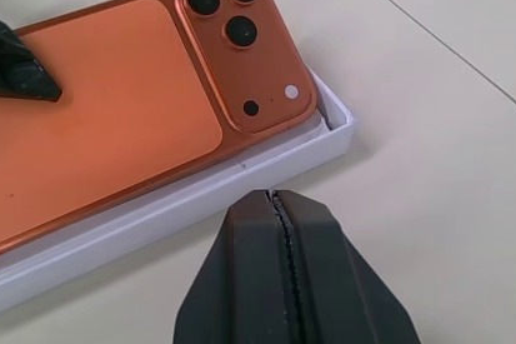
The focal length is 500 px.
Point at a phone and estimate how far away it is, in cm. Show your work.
Location: (181, 73)
Endpoints: (61, 16), (135, 195)
Size in the image = √((135 − 61)² + (195 − 16)²) = 194 px
Actual size ≈ 7.3 cm
Depth = focal length × actual size ÷ size in the image = 500 × 7.3 ÷ 194 = 18.8 cm
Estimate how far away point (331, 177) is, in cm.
21.8
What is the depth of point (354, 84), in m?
0.25
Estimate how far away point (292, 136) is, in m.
0.21
